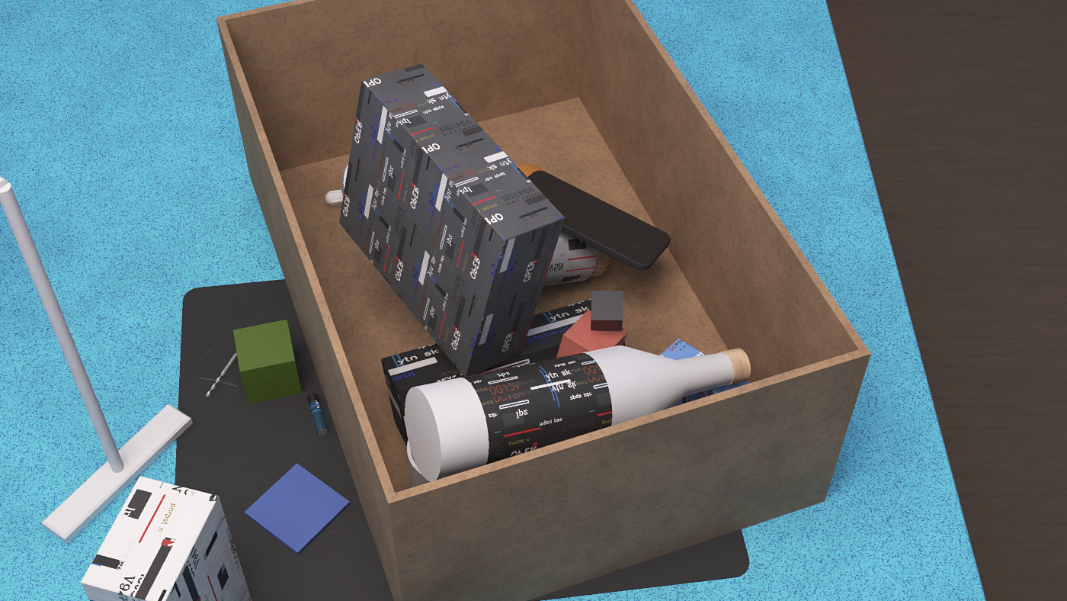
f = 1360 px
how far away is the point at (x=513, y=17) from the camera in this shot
About 1.48 meters
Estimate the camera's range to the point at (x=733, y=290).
About 1.30 meters
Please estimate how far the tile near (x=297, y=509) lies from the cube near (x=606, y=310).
About 0.33 meters
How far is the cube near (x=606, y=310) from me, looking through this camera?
About 1.19 meters
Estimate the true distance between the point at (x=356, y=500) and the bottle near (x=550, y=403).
About 0.27 meters
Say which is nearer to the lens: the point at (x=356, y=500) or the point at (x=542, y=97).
The point at (x=356, y=500)
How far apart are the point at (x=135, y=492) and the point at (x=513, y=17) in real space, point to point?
About 0.69 meters
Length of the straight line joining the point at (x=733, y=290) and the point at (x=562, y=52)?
About 0.40 meters
